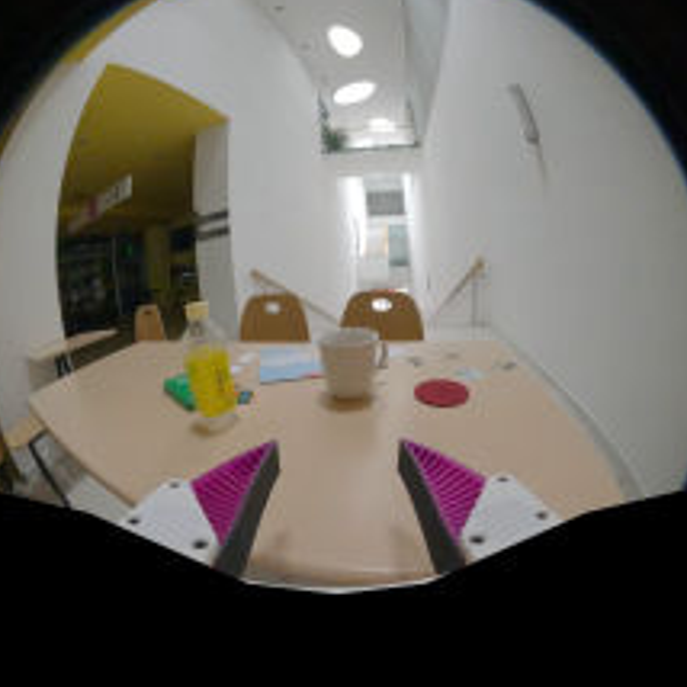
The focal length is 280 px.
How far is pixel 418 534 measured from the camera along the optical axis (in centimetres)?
18.1

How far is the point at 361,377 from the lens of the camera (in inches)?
16.16

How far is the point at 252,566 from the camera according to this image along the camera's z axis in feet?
0.505

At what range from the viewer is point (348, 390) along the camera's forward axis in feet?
1.361

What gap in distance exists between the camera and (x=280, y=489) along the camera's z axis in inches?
9.60
